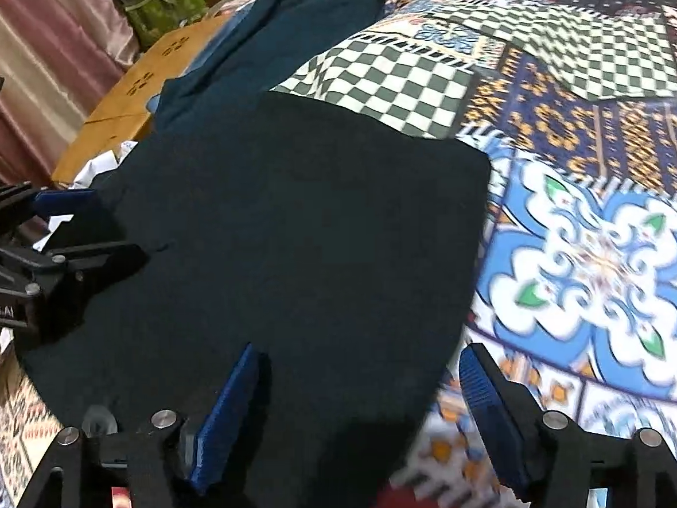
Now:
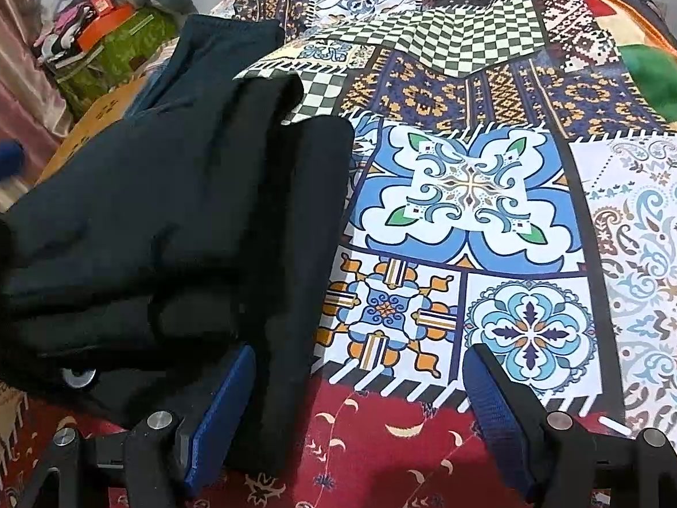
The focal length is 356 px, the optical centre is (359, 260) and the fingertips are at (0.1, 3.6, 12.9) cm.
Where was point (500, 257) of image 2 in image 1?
[619, 366]
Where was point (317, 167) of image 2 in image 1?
[451, 211]
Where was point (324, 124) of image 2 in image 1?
[461, 154]
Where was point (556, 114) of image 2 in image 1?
out of view
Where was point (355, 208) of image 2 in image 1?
[484, 272]
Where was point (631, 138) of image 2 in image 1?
out of view
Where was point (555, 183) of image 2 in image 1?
out of view
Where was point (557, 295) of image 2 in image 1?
[659, 424]
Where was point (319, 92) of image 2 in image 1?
[439, 88]
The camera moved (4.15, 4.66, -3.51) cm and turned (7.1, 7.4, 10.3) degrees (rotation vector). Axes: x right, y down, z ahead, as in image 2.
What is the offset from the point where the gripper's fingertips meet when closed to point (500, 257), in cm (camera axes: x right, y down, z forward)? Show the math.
In image 1: (619, 366)
Lens distortion: too large to triangulate
Estimated depth ≈ 17.2 cm
Right of the camera ≈ 7.2 cm
Down from the camera ≈ -0.2 cm
From the fingertips = (right, down, depth) - fingertips = (7.2, -0.2, 17.2) - (0.1, 3.6, 12.9) = (7.1, -3.8, 4.3) cm
Between the fingers? no
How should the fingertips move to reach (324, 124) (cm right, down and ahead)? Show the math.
In image 1: (461, 154)
Lens distortion: too large to triangulate
Estimated depth ≈ 20.6 cm
Right of the camera ≈ -2.1 cm
Down from the camera ≈ -8.3 cm
From the fingertips = (right, down, depth) - fingertips = (-2.1, -8.3, 20.6) - (0.1, 3.6, 12.9) = (-2.2, -11.9, 7.7) cm
Between the fingers? no
